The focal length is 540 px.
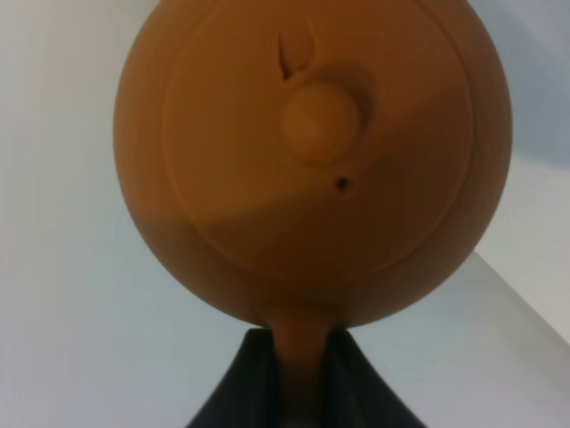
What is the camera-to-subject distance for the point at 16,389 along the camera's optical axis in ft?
1.086

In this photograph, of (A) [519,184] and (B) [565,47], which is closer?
(B) [565,47]

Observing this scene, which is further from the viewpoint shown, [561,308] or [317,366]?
[561,308]

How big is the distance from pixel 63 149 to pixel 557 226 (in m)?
0.243

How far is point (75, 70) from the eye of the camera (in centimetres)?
29.7

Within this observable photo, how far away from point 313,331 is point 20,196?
244 millimetres

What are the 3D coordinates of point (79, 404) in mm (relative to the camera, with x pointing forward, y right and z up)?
(322, -119, -114)

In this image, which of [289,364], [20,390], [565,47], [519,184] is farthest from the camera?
[20,390]

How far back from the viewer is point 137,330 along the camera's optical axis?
0.300 meters

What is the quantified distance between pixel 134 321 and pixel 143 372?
1.24 inches

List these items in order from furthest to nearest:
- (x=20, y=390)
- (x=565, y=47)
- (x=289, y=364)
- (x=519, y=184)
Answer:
(x=20, y=390) → (x=519, y=184) → (x=565, y=47) → (x=289, y=364)

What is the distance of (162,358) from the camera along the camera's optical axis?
0.303 m

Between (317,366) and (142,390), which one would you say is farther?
(142,390)

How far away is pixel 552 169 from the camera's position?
8.49 inches

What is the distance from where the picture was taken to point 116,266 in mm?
292

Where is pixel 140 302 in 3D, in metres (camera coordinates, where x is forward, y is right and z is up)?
(0.295, -0.077, -0.050)

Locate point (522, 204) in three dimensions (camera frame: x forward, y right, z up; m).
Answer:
(0.245, 0.108, 0.002)

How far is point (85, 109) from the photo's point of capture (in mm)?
285

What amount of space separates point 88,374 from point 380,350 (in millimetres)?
179

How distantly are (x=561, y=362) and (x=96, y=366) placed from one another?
0.273 meters

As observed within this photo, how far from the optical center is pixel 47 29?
1.011 ft

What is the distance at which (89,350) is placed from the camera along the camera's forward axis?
0.310 m

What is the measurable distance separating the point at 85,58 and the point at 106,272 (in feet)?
0.386
